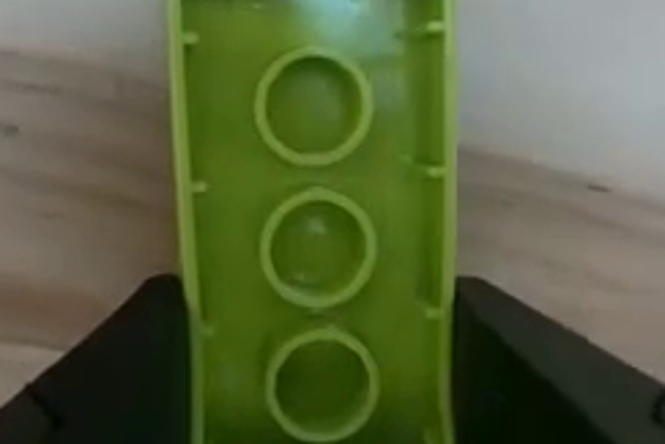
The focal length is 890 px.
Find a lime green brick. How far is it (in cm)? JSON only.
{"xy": [316, 311], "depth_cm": 10.1}
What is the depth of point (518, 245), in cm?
11.3
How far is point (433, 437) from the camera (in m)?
0.101
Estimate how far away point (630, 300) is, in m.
0.116
